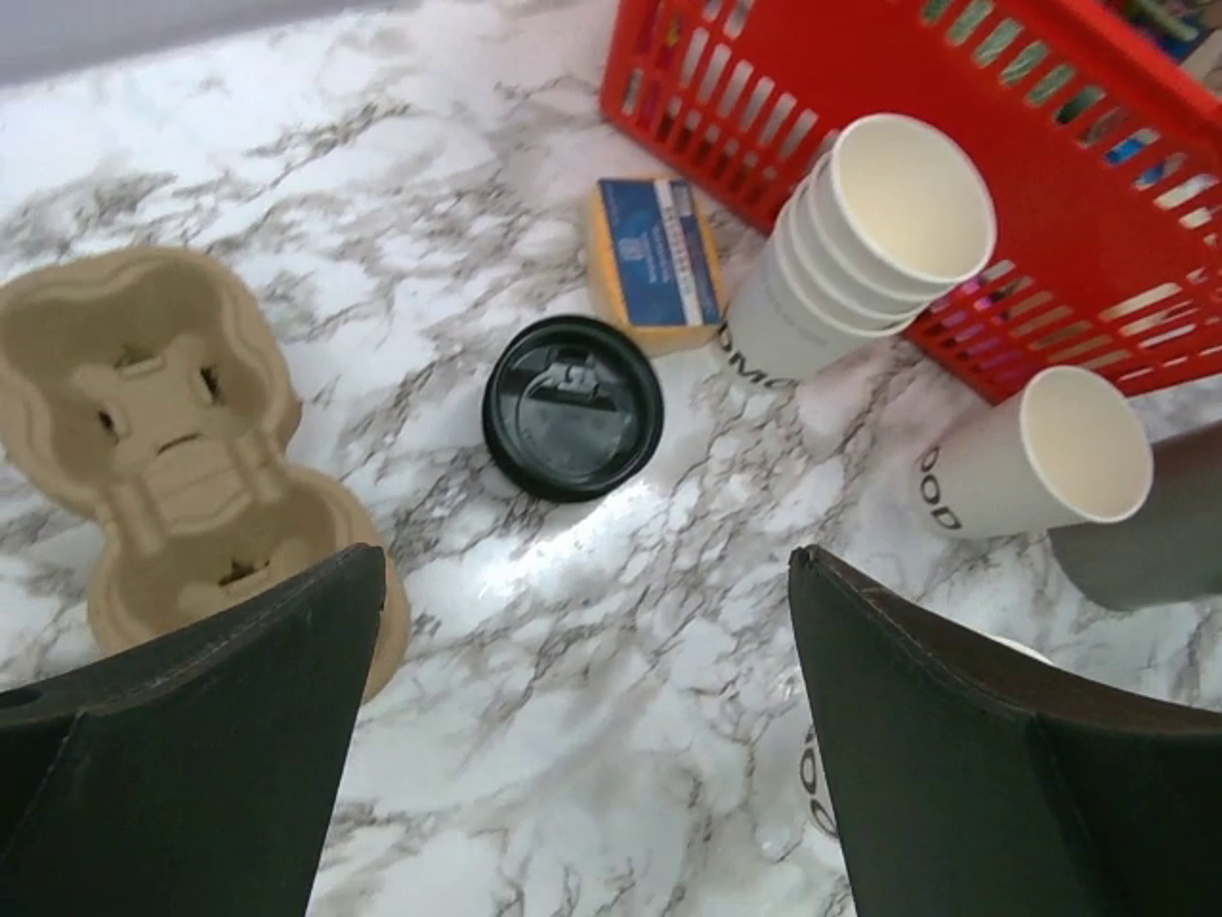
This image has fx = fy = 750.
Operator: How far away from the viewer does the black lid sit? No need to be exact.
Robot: about 39 cm
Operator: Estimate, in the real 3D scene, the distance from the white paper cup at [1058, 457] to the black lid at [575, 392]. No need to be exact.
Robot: about 30 cm
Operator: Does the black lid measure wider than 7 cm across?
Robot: yes
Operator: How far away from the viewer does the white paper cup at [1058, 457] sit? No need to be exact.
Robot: about 45 cm
